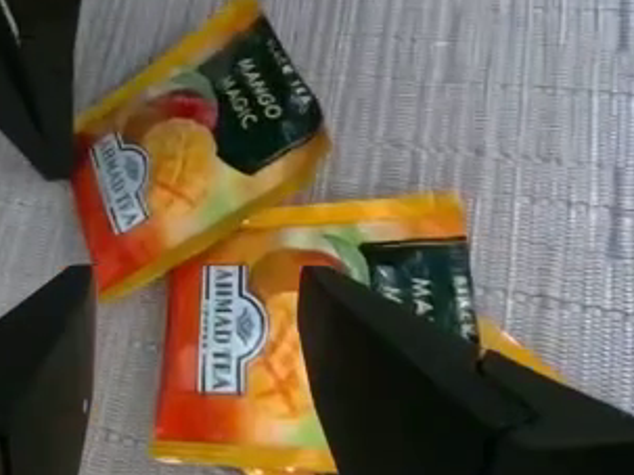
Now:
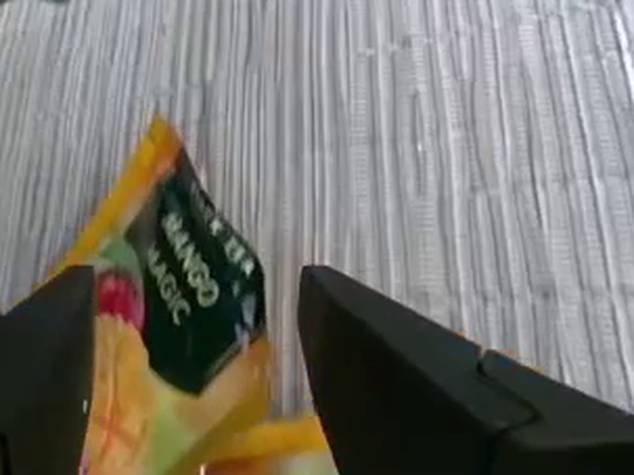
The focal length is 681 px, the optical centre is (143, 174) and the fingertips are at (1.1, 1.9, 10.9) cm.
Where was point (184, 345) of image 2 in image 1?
[246, 142]
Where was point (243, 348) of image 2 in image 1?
[293, 149]
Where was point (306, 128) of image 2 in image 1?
[336, 18]
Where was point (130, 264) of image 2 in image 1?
[203, 88]
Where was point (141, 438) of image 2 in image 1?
[201, 198]
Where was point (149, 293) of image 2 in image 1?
[222, 107]
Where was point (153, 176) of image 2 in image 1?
[232, 30]
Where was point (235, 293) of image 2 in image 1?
[296, 112]
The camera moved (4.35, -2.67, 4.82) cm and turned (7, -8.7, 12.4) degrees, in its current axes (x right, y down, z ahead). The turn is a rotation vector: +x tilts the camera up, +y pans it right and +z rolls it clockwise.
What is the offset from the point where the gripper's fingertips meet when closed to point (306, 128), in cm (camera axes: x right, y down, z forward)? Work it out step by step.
Match in image 1: (336, 18)
Lens distortion: small
Without the rotation = (336, 18) rotated by (-7, 8.7, -12.4) degrees = (415, 47)
Shift in x = 415 - 306 = 109 px
Pixels from centre = 415 - 143 = 272 px
Depth = (focal length · move right - pixels from centre · move ahead) / shift = (681 · 4.35 - 272 · 4.82) / 109 = (2962.35 - 1311.04) / 109 = 1651.31 / 109 = 15.1 cm
Right of the camera = (x - centre x) · depth / focal length = (306 - 143) · 15.1 / 681 = 3.6 cm
Down from the camera = (y - centre y) · depth / focal length = (128 - 174) · 15.1 / 681 = -1.0 cm
Offset = (right, down, depth) - fingertips = (3.6, -1.0, 15.1) - (1.1, 1.9, 10.9) = (2.5, -2.9, 4.2) cm
Is that point where the fingertips would close? no
